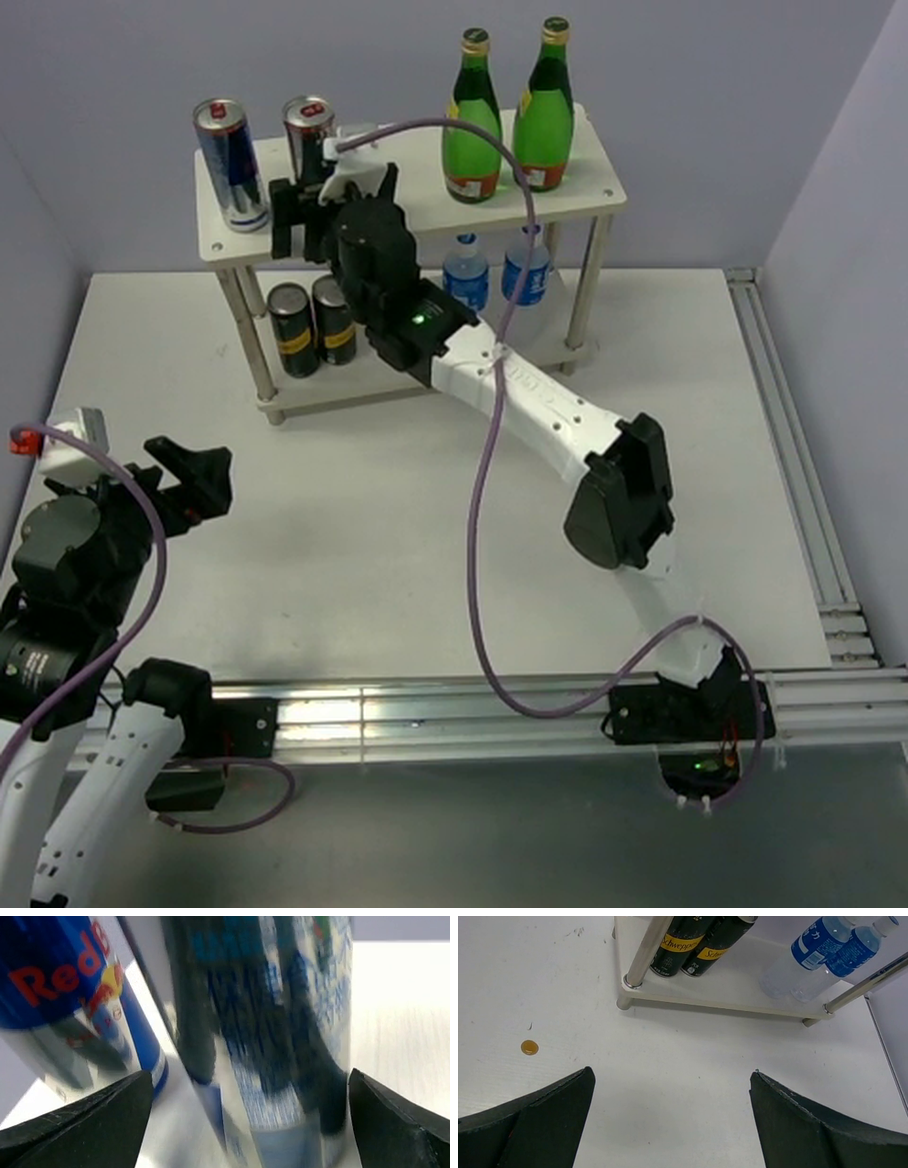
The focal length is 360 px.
Query: In the approach direction, what's the distance between the fingertips and the pale board seen at (437, 1047)? Answer in mm.
Result: Around 19 mm.
Query: what's the side-to-side gap from the fingers to the pale board seen at (437, 1047)
Answer in mm.
Result: Right: 85 mm.
